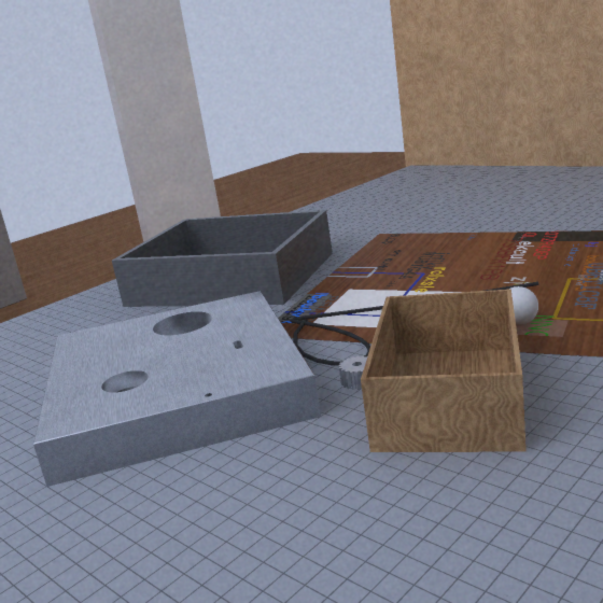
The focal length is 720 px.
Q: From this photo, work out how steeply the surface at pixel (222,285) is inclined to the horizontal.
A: Approximately 90°
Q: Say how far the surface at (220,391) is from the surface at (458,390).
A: Approximately 151 mm
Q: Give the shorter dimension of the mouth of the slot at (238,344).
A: Approximately 6 mm
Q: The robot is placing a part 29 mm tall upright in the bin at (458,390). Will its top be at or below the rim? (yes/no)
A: Yes
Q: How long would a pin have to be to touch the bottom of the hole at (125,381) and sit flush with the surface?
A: Approximately 12 mm
